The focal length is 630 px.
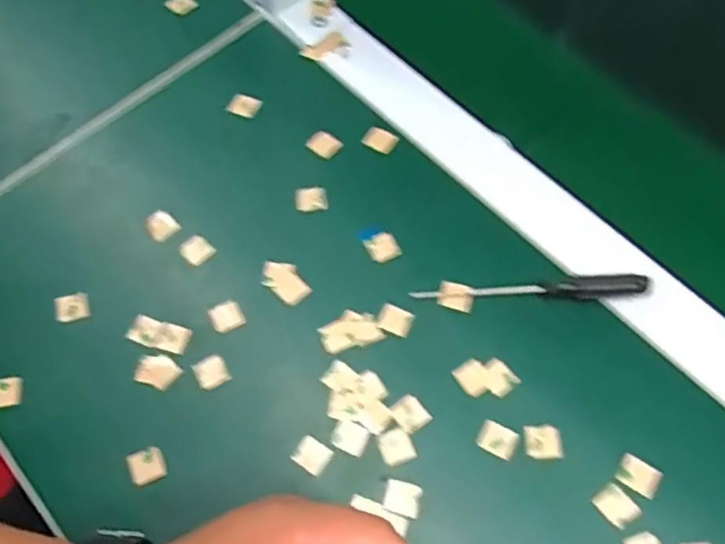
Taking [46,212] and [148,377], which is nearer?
[148,377]

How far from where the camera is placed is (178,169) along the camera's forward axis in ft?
1.334

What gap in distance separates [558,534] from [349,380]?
13.2 centimetres

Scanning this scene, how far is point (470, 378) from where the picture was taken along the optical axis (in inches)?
13.53

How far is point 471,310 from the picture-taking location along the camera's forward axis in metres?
0.360

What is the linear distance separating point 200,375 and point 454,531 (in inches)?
6.23

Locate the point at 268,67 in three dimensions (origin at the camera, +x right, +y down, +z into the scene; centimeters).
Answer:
(-6.5, -14.2, 43.5)

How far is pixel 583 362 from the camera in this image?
344mm

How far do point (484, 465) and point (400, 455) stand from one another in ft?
0.145

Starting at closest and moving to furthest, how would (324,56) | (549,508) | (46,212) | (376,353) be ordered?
(549,508), (376,353), (46,212), (324,56)

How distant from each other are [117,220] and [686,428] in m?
0.349

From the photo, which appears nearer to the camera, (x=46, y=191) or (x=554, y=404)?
(x=554, y=404)

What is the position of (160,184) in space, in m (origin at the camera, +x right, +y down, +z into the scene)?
(-0.129, -0.056, 0.400)

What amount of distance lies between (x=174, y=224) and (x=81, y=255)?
58 millimetres

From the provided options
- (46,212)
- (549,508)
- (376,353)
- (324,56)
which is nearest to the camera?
(549,508)

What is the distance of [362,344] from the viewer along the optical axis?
0.355 m

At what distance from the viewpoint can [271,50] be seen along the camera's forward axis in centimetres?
44.0

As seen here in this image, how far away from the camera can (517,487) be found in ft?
1.062

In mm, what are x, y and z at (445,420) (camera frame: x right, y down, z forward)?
(45, 80, 337)

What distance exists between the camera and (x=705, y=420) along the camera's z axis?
33.3 centimetres

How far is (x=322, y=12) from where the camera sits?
1.462 ft

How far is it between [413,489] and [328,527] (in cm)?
8.2

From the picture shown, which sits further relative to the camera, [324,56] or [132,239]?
[324,56]
